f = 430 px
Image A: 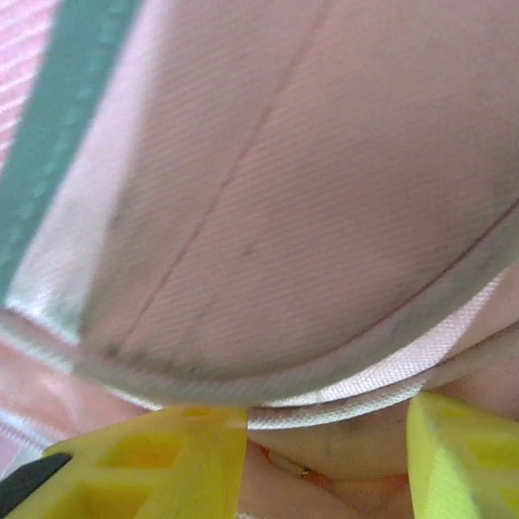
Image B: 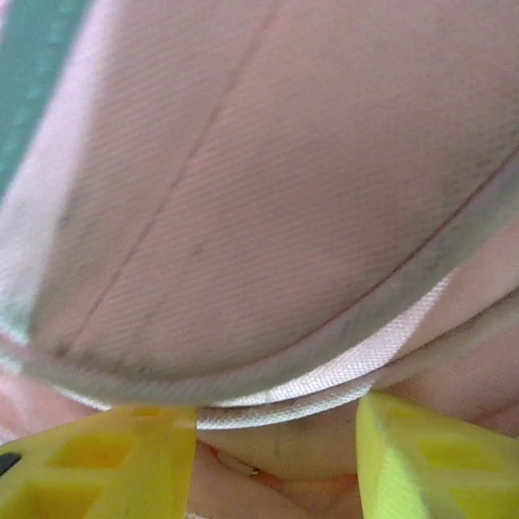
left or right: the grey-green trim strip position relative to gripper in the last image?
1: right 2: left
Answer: 2
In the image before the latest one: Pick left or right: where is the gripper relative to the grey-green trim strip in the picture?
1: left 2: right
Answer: 2
